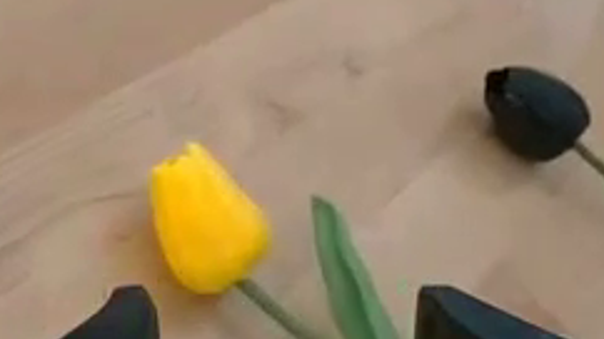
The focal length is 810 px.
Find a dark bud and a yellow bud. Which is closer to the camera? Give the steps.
Dark bud: pixel (537, 108), depth ≈ 33.7 cm
Yellow bud: pixel (210, 223), depth ≈ 24.5 cm
Depths: 24.5 < 33.7
Answer: yellow bud
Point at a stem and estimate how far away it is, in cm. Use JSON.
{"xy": [592, 160], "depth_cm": 38.0}
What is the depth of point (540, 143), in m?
0.346
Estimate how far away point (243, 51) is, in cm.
32.7
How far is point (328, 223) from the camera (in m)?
0.295
